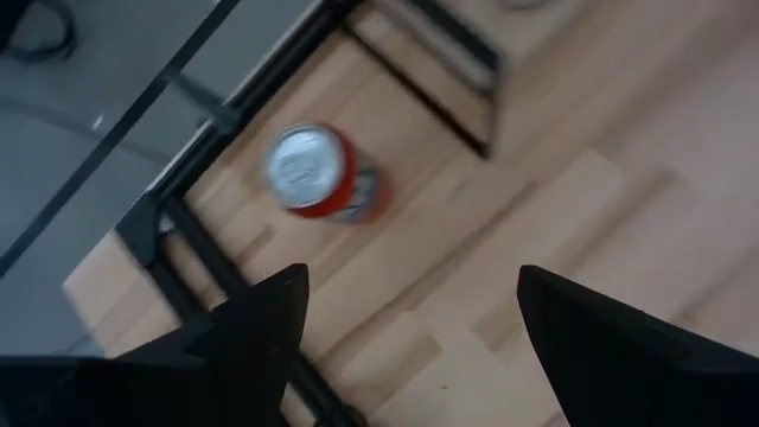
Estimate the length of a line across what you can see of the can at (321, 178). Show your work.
Actual size ≈ 5.9 cm
Endpoints: (316, 218), (329, 126)
Apparent size = √((329 - 316)² + (218 - 126)²) = 93 px
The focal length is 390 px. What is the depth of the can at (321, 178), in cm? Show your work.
Distance from the camera = focal length × actual size / apparent size = 390 × 5.9 / 93 = 24.7 cm
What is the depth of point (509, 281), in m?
0.318
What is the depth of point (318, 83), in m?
0.379
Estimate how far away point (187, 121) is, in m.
1.434
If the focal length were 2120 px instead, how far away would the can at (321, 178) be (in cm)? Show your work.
Distance from the camera = focal length × actual size / apparent size = 2120 × 5.9 / 93 = 134.5 cm
